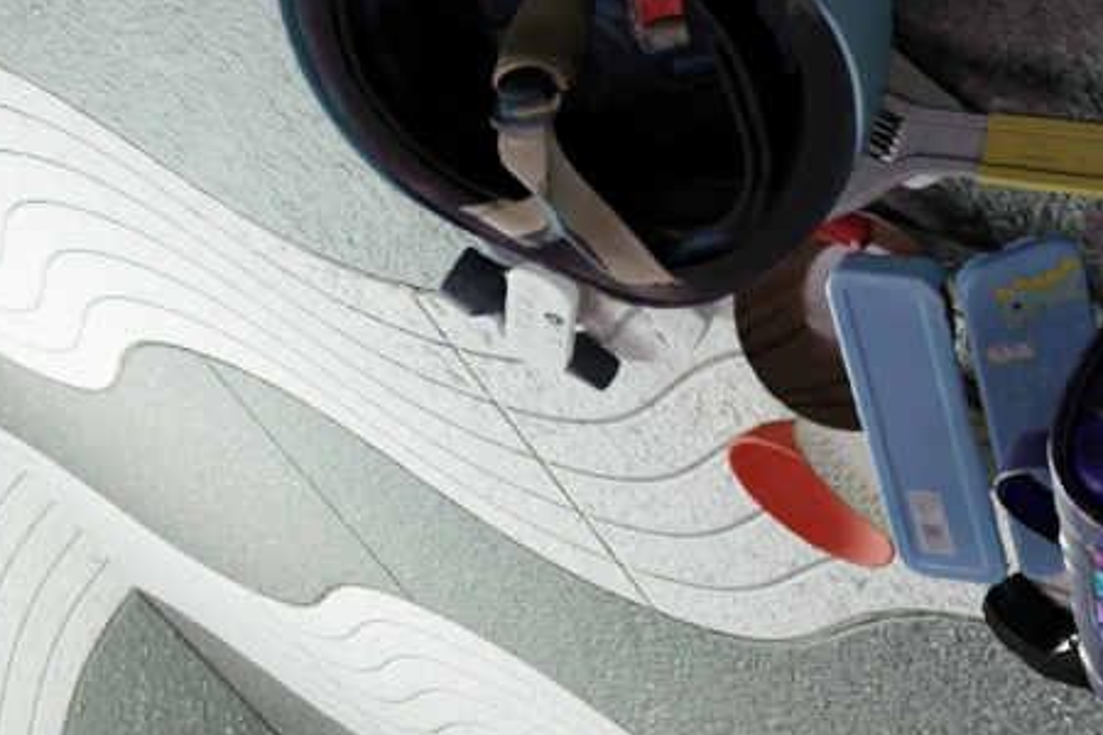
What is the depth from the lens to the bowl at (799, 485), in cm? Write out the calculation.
Opposite edges: (755, 426), (870, 568)
True size across the line of sight ≈ 11.3 cm
Size in pixels = √((870 - 755)² + (568 - 426)²) = 183 px
Focal length ≈ 2250 px
Distance = focal length × true size / size in pixels = 2250 × 11.3 / 183 = 138.9 cm
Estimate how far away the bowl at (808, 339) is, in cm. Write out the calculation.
Opposite edges: (872, 214), (795, 416)
True size across the line of sight ≈ 11.1 cm
Size in pixels = √((872 - 795)² + (416 - 214)²) = 216 px
Distance = focal length × true size / size in pixels = 2250 × 11.1 / 216 = 115.6 cm
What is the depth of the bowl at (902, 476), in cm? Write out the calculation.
Opposite edges: (798, 537), (1005, 537)
True size across the line of sight ≈ 11.2 cm
Size in pixels = 1005 - 798 = 207 px
Distance = focal length × true size / size in pixels = 2250 × 11.2 / 207 = 121.7 cm
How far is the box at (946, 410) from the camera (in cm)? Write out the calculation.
Opposite edges: (984, 254), (984, 587)
True size across the line of sight ≈ 16.1 cm
Size in pixels = 587 - 254 = 333 px
Distance = focal length × true size / size in pixels = 2250 × 16.1 / 333 = 108.8 cm
